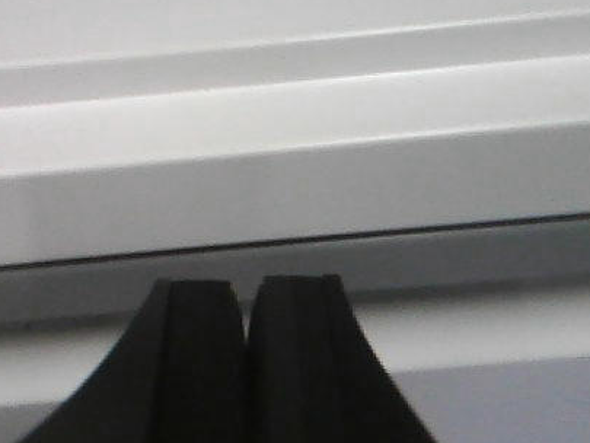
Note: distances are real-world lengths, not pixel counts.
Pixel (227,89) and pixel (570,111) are 81 mm apart.
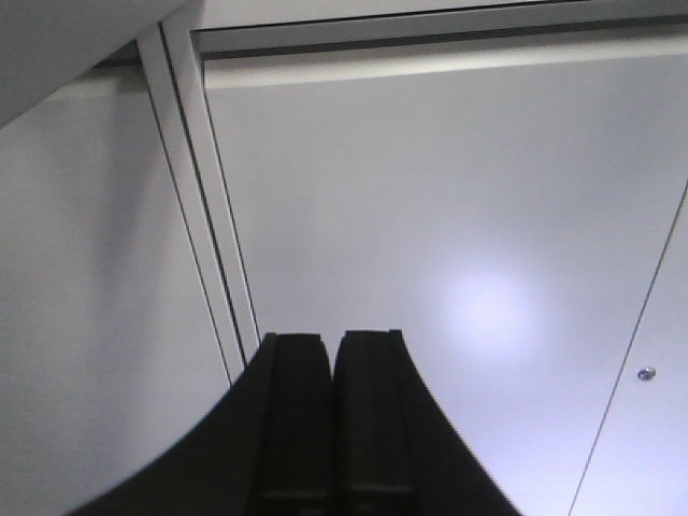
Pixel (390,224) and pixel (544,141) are 147 mm apart.
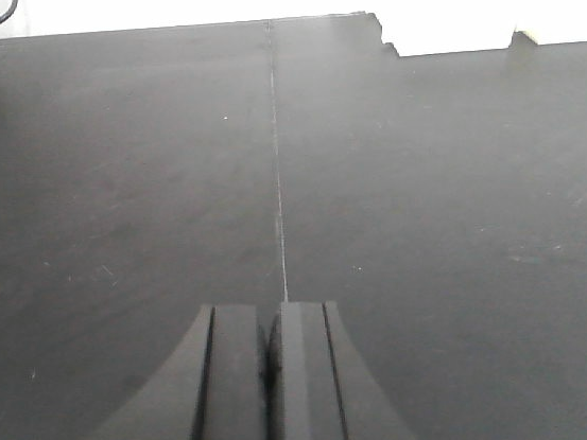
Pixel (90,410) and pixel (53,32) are 689 mm apart.
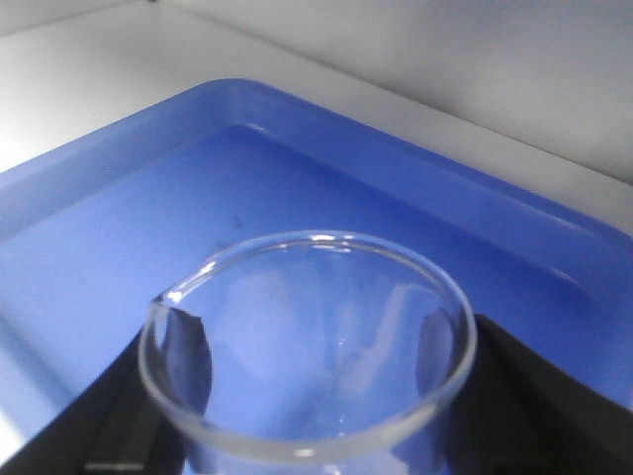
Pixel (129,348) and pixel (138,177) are 264 mm apart.
